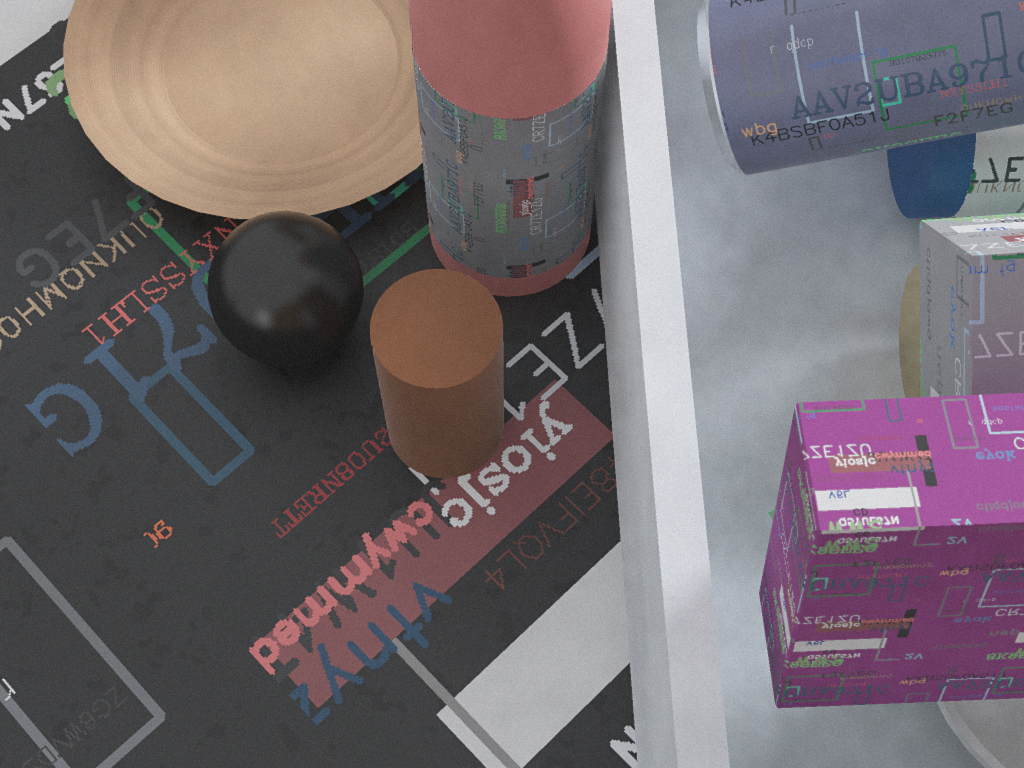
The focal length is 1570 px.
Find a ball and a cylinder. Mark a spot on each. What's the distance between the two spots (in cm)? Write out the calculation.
Ball: pixel (285, 288), depth ≈ 54.7 cm
Cylinder: pixel (440, 371), depth ≈ 50.4 cm
Offset across the image ≈ 6.3 cm
Depth offset = 54.7 - 50.4 = 4.3 cm
Straight-line distance = √(offset across the image² + depth offset²) = √(6.3² + 4.3²) = 7.6 cm
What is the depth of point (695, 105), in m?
0.639
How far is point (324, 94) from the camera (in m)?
0.640
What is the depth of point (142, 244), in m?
0.615
